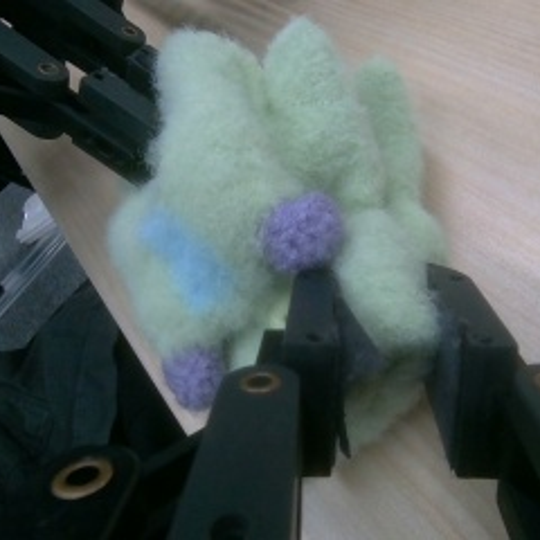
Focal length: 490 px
Operator: For a two-finger grasp, how wide is the small purple knitted knob near [302, 237]?
Robot: 1.4 centimeters.
Operator: If you measured straight from the small purple knitted knob near [302, 237] to the green plush toy near [277, 196] with a ruler, what would you get?
Robot: 0.9 centimeters.
Operator: How far does the small purple knitted knob near [302, 237] lie from the point of view of this shot?
Robot: 8.4 centimeters.
